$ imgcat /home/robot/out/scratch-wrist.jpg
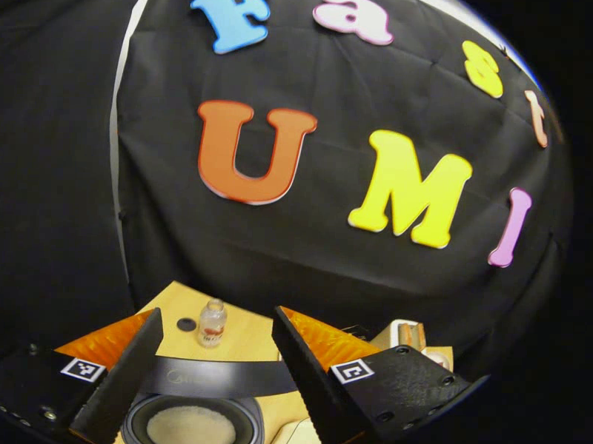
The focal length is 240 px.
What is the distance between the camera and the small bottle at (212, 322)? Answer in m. Close to 0.403 m.
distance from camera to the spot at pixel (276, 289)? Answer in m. Roughly 0.662 m.
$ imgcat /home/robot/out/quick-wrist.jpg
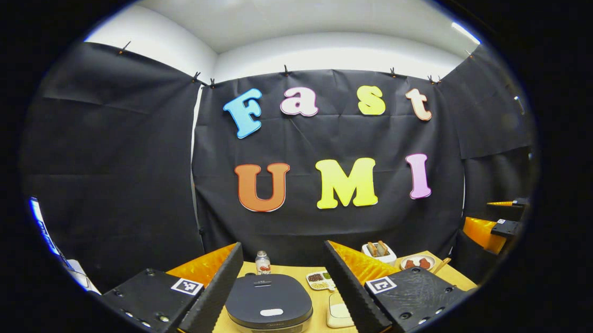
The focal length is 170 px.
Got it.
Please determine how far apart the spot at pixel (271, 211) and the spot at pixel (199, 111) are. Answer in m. It's about 0.912 m.
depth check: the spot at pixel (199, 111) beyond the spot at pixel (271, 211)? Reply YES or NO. YES
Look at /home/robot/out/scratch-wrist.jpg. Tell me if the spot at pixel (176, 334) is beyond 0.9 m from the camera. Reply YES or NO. NO
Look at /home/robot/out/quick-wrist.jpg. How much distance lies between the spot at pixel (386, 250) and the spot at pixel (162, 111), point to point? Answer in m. Around 1.334 m, point to point.
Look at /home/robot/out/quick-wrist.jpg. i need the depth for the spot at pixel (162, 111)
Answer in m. The depth is 0.706 m.
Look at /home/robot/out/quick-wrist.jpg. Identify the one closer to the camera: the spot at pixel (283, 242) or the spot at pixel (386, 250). That's the spot at pixel (386, 250).
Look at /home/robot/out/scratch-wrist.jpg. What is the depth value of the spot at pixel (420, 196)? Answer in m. It's about 0.566 m away.
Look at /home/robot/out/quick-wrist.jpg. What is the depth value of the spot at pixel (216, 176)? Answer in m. Depth: 0.939 m.
